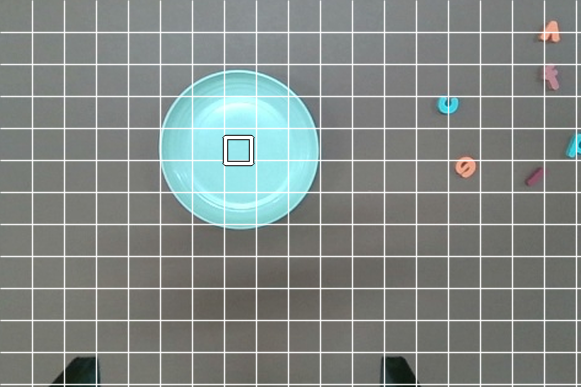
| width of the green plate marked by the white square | 20 cm |
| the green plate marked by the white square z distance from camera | 61 cm |
